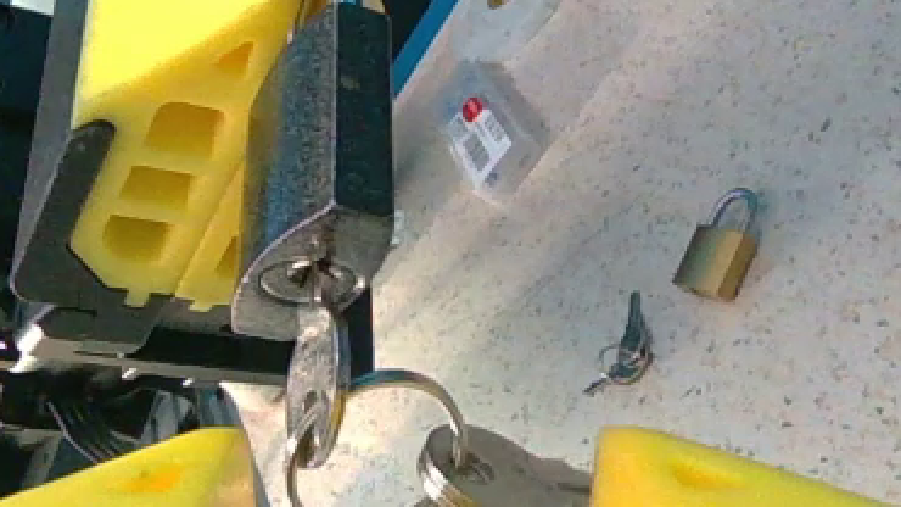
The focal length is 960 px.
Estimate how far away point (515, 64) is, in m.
0.576
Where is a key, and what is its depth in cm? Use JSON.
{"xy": [317, 371], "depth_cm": 10.4}
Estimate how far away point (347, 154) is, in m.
0.101
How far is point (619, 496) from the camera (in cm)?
8.2
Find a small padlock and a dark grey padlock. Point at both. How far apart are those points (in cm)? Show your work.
Small padlock: at (719, 249), depth ≈ 33.8 cm
Dark grey padlock: at (332, 127), depth ≈ 10.3 cm
Difference in the image plane ≈ 12.7 cm
Depth difference = 33.8 - 10.3 = 23.5 cm
Distance = sqrt(difference in the image plane^2 + depth difference^2) = sqrt(12.7^2 + 23.5^2) = 26.7 cm
